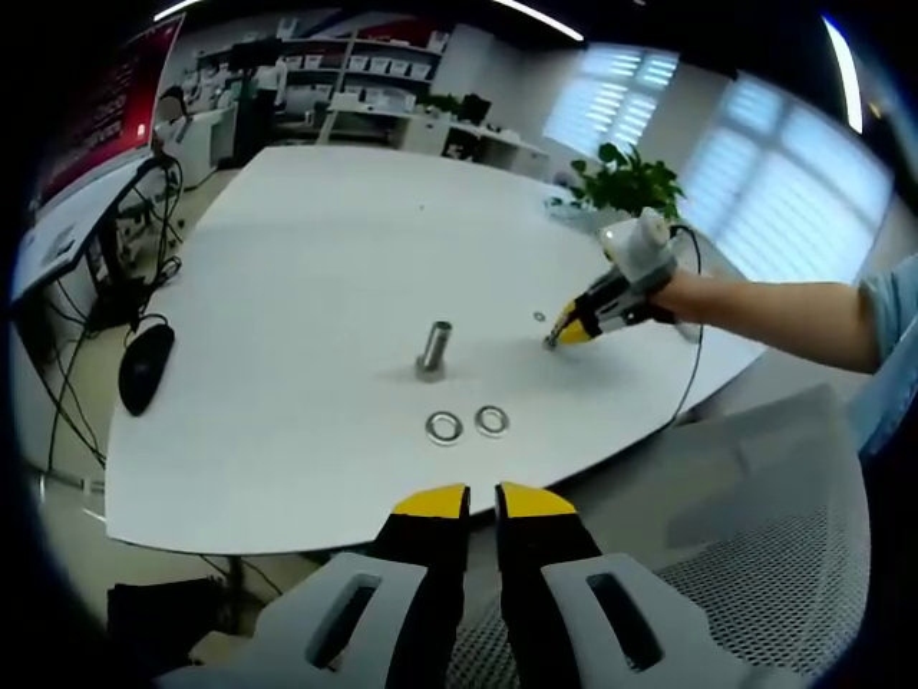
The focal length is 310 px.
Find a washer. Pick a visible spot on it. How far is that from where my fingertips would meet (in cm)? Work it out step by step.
Where the fingertips would meet: pixel (470, 467), depth ≈ 12.4 cm
Washer: pixel (445, 438), depth ≈ 27.8 cm
Forward = object depth − fingertip depth = 27.8 − 12.4 = 15.4 cm
Right of the fingertips ≈ -2.7 cm
Down from the fingertips ≈ 3.3 cm
Straight-line distance = √(forward² + right² + down²) = √(15.4² + (-2.7)² + 3.3²) = 16.0 cm
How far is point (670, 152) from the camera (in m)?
2.150
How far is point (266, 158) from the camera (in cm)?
64.2
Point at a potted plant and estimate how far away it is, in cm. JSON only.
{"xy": [628, 185], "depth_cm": 78.1}
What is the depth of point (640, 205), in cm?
82.2
